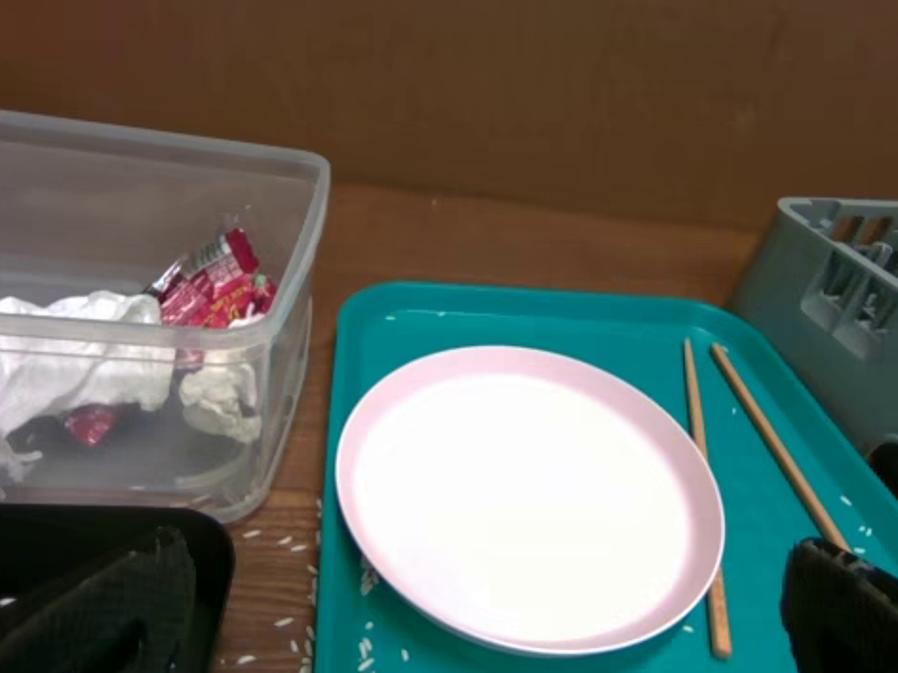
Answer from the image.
The axial distance from the jaws to the plate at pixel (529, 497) is 7 inches.
Depth-wise, along the approach, the tray at pixel (406, 320) lies in front of the fingers by 12 inches.
To center on the plate, the arm must translate right.
